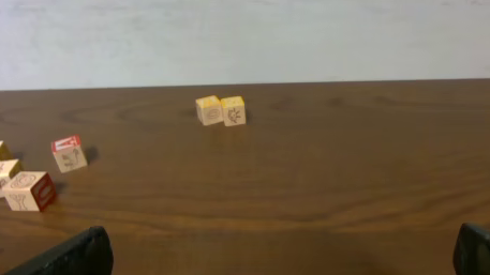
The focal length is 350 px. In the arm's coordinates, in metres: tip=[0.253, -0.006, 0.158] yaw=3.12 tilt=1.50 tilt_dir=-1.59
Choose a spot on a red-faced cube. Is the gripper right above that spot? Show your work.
Red-faced cube: at (29, 189)
Spot straight below the gripper: below the image
Error right in the image ≈ -0.247 m
Error up in the image ≈ 0.198 m
Image right, in the arm's axes = (cos(yaw), sin(yaw)) = (cos(3.12), sin(3.12)) = (-1.000, 0.022)
Image up, in the arm's axes = (-sin(yaw), cos(yaw)) = (-0.022, -1.000)
Move = error right · image right + error up · image up = -0.247 · (-1.000, 0.022) + 0.198 · (-0.022, -1.000) = (0.243, -0.203) m
Target = tip + move = (0.253, -0.006) + (0.243, -0.203) = (0.496, -0.209) m
Distance to move = √(0.243² + (-0.203)²) = 0.317 m
Lined up (within 0.02 m)? 0.317 ≥ 0.02, so no
